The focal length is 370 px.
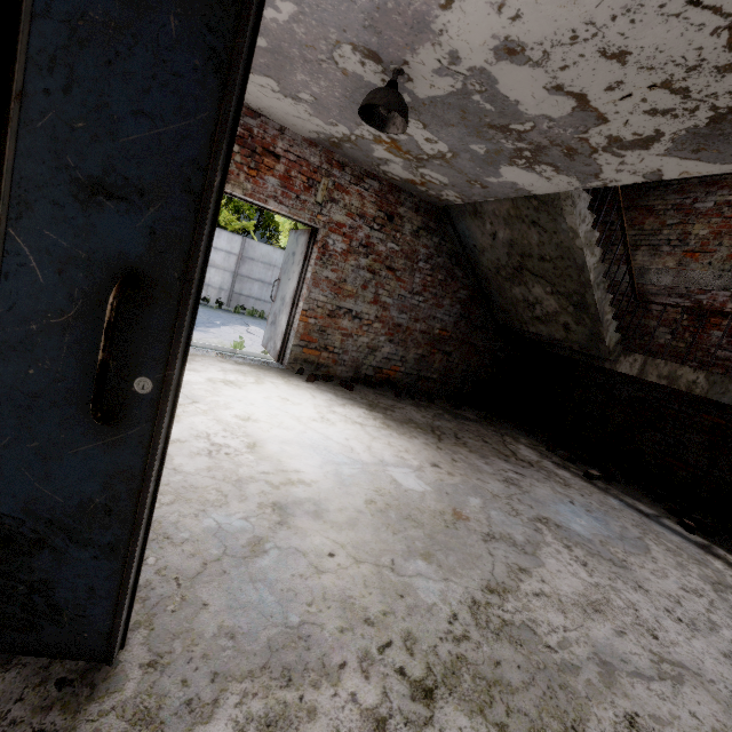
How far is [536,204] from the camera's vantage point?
4.66 meters

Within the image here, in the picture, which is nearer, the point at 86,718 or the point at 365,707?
the point at 86,718

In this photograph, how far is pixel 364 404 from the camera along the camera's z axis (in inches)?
203

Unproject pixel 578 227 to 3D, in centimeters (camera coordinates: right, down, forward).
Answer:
(252, -165, 434)

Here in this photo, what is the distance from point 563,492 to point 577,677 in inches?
105

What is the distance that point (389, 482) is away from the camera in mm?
3107

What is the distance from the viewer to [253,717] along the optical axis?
3.96 feet

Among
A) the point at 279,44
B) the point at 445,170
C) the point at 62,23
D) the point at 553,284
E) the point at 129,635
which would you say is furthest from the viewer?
the point at 553,284

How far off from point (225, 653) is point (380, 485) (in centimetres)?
175

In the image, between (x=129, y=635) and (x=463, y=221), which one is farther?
(x=463, y=221)

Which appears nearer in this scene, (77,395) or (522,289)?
(77,395)

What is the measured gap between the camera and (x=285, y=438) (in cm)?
332

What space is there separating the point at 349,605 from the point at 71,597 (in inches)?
44.1

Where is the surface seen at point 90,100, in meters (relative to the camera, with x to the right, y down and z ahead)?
(-0.67, -0.64, 0.89)

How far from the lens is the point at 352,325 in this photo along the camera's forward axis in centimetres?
606

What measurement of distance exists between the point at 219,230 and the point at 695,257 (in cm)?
1761

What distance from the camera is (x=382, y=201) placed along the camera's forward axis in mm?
5664

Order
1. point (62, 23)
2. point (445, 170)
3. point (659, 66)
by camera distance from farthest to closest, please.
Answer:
point (445, 170) → point (659, 66) → point (62, 23)

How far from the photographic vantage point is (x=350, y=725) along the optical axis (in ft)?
4.16

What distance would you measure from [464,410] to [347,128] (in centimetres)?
482

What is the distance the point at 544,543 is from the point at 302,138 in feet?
17.6

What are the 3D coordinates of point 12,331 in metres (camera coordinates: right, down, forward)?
(-0.94, -0.09, 0.97)

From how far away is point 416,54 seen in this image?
2688 mm
